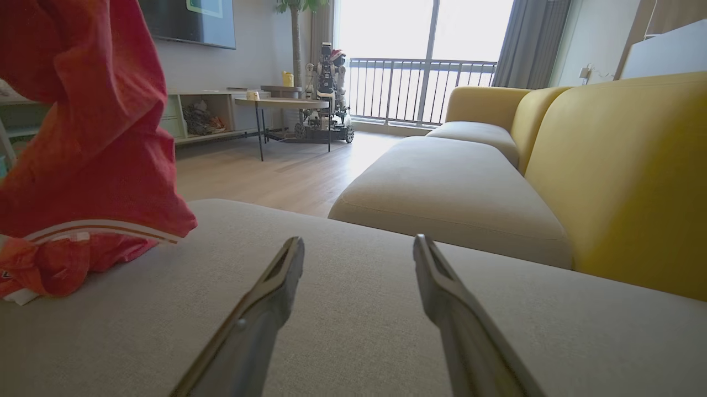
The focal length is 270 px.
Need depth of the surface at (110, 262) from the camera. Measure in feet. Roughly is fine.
In camera coordinates, the surface at (110, 262) has a depth of 1 foot.

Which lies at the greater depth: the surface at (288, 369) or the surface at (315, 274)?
From the camera's viewpoint, the farther of the surface at (288, 369) and the surface at (315, 274) is the surface at (315, 274).

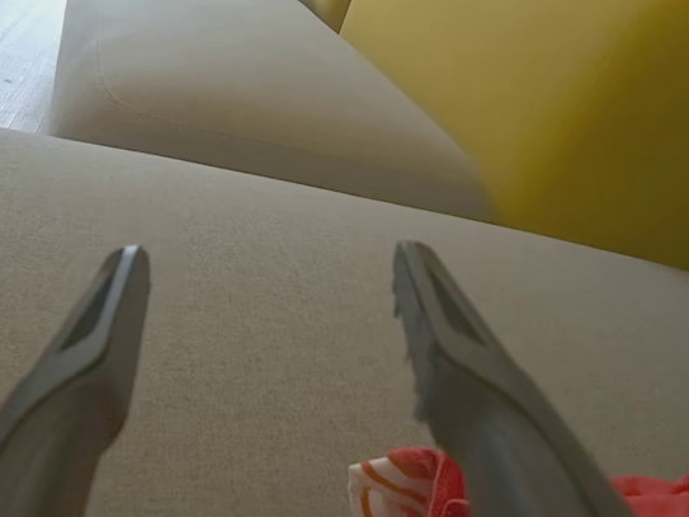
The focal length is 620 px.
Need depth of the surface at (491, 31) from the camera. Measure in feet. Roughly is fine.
In camera coordinates, the surface at (491, 31) has a depth of 3 feet.

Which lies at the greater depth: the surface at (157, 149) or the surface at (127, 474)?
From the camera's viewpoint, the farther of the surface at (157, 149) and the surface at (127, 474) is the surface at (157, 149).

